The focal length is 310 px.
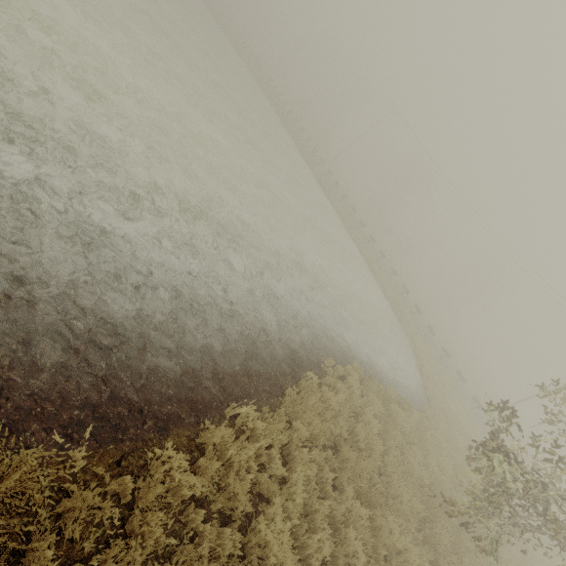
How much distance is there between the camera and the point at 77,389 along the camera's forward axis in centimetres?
387

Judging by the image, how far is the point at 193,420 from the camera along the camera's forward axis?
191 inches

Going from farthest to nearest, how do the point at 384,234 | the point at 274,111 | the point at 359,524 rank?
the point at 384,234 > the point at 274,111 > the point at 359,524

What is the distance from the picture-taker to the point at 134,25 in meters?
15.6

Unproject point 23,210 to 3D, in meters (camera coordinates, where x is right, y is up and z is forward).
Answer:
(-3.97, 1.11, 4.82)

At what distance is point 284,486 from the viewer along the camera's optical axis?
527cm

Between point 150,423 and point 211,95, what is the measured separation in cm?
2021

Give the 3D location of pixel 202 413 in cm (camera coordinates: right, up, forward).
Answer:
(-130, -212, 505)

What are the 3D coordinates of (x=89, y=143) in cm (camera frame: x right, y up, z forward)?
(-440, 316, 717)

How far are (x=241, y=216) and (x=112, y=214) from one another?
18.7 feet

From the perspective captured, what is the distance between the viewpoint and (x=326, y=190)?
30682 millimetres

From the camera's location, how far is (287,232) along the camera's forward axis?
14.8m

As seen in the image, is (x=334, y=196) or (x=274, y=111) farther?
(x=274, y=111)

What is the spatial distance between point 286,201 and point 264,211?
4.59 m

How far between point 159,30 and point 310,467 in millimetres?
23899

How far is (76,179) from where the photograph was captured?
20.1ft

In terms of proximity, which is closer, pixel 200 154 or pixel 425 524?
pixel 425 524

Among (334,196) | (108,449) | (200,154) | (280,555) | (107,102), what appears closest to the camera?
(108,449)

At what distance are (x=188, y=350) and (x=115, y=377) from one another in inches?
57.2

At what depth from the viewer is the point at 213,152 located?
13.4 m

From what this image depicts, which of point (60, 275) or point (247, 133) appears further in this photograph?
point (247, 133)
